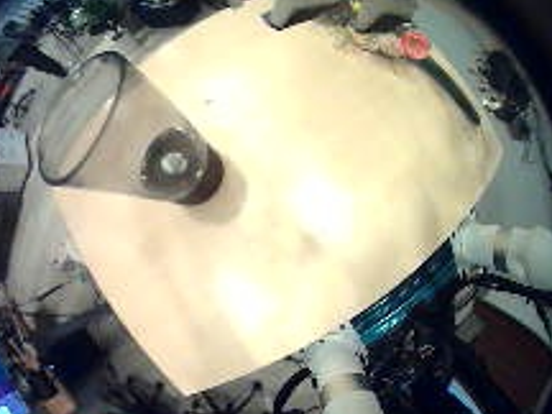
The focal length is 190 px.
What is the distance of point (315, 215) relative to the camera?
1.111ft

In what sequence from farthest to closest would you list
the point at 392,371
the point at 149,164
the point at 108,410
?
1. the point at 108,410
2. the point at 392,371
3. the point at 149,164

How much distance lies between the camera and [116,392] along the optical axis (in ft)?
2.703

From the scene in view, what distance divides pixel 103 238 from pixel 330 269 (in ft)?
1.630

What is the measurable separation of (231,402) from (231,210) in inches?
62.72

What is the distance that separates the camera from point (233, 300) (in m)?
0.321

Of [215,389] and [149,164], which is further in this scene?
[215,389]

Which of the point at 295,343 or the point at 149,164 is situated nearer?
the point at 149,164

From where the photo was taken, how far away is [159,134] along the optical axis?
0.475 feet

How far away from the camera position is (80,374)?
2.148ft

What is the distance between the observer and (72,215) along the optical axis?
0.327 metres

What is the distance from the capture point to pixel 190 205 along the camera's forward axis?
0.331 m

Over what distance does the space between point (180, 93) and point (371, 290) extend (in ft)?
1.805

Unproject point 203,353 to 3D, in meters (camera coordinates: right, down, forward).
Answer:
(-0.147, 0.311, 0.306)

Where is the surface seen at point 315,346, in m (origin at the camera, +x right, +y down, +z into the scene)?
(0.101, 0.296, 0.349)

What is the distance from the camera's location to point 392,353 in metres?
0.388

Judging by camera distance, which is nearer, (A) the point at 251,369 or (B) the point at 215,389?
(A) the point at 251,369

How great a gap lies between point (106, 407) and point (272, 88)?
2717mm

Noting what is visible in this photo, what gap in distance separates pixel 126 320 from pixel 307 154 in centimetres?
54.0

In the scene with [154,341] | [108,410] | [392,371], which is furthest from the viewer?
[108,410]

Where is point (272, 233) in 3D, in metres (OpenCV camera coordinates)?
(-0.006, 0.046, 0.334)

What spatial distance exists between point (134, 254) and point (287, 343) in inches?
14.76

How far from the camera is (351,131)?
35.4cm
